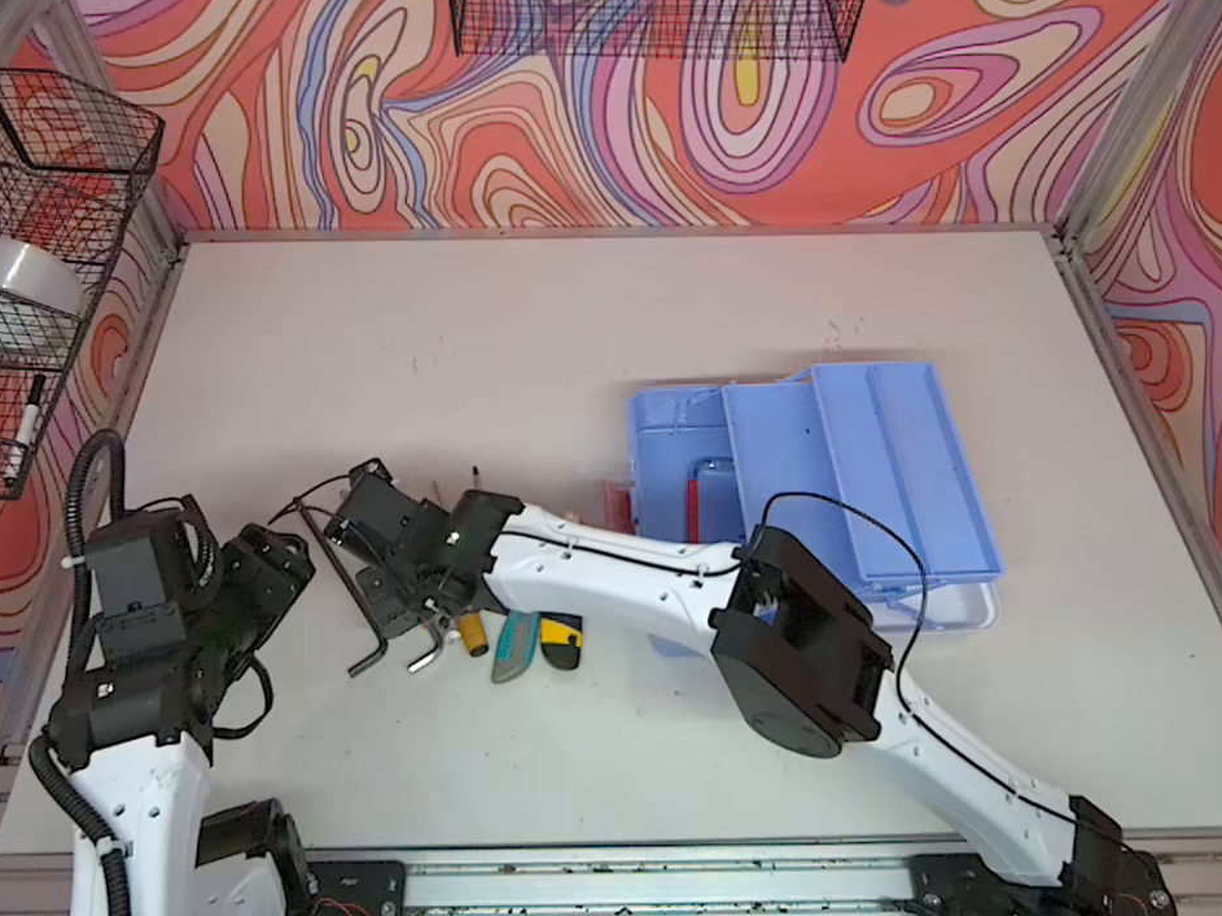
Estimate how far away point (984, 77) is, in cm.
112.2
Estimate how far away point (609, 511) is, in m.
0.91
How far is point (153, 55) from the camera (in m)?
1.08
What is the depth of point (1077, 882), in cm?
62.9
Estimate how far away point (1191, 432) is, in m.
1.05
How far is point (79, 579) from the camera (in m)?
0.59
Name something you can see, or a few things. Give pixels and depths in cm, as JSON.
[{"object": "grey duct tape roll", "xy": [29, 270], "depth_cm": 75.3}]
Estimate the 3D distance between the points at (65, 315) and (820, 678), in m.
0.60
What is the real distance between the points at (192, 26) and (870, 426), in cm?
83.9
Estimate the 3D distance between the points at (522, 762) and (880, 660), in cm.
36.1
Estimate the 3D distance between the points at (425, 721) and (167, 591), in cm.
33.6
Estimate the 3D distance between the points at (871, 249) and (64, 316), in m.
0.95
